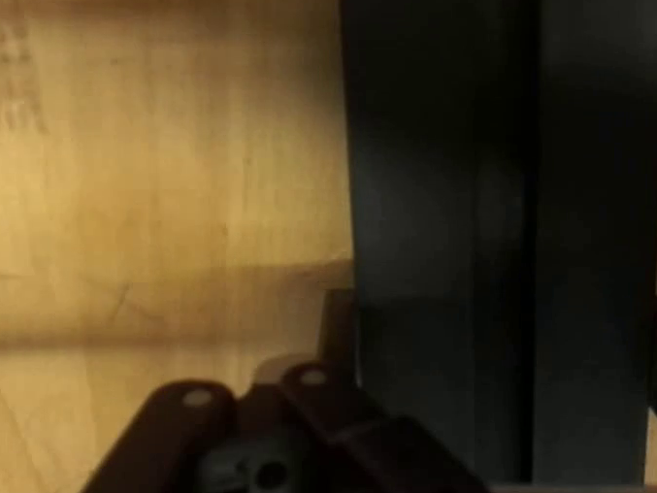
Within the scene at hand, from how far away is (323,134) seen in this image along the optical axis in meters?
0.17

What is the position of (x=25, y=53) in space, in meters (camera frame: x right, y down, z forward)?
(-0.068, -0.044, 0.164)

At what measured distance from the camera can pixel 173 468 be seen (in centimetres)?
9.9

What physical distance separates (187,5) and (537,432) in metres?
0.12

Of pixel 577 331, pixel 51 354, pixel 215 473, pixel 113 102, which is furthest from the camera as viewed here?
pixel 51 354

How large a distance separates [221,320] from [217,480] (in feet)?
0.27

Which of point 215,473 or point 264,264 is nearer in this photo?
point 215,473

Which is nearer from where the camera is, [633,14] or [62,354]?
[633,14]

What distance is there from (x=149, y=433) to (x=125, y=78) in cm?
9.2

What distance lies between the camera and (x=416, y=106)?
131mm

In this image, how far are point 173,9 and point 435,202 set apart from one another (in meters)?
0.07

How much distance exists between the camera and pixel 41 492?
208mm

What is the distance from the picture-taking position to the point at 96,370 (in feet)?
0.64

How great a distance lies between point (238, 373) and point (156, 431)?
0.291 feet

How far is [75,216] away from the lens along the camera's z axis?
0.586ft

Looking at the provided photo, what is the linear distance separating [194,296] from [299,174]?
4.3 cm

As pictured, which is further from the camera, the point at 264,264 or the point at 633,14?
the point at 264,264

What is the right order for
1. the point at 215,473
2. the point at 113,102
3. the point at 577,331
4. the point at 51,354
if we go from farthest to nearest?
the point at 51,354 > the point at 113,102 > the point at 577,331 > the point at 215,473

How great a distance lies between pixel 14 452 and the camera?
0.20m

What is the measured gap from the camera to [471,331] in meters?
0.14

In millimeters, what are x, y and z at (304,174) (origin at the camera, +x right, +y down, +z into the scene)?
(-6, -18, 175)

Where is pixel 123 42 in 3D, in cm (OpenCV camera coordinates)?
(-4.6, -4.6, 16.3)

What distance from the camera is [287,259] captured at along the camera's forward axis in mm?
183
